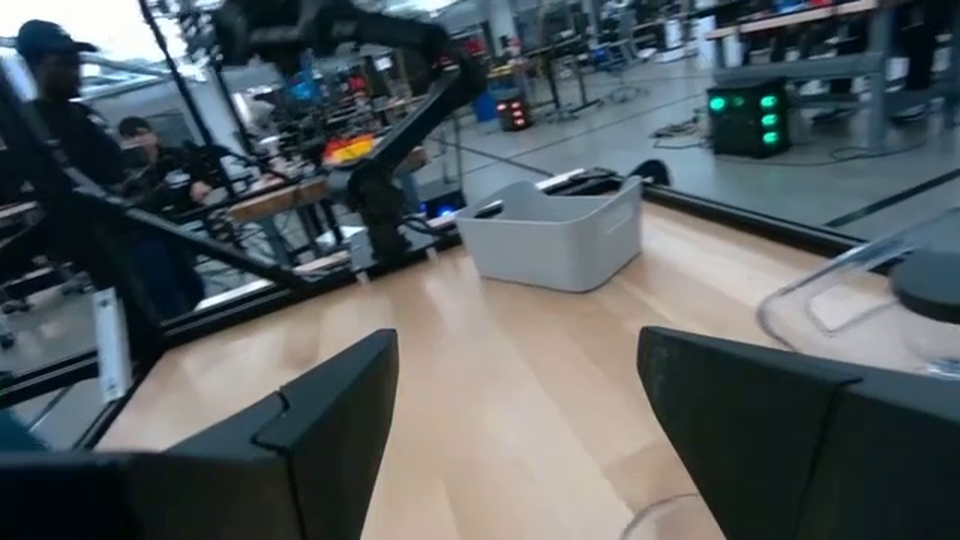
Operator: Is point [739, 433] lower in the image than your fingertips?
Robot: Yep.
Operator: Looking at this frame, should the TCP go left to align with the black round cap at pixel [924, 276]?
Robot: Nope.
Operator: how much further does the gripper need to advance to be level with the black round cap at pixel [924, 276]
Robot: The black round cap at pixel [924, 276] is 10.6 centimetres ahead.
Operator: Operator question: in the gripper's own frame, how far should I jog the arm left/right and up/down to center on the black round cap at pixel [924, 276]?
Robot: To line the gripper up with the black round cap at pixel [924, 276] in its own frame, it should move 18.9 centimetres to the right and 2.4 centimetres down.
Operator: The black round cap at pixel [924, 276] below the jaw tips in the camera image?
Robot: Nope.
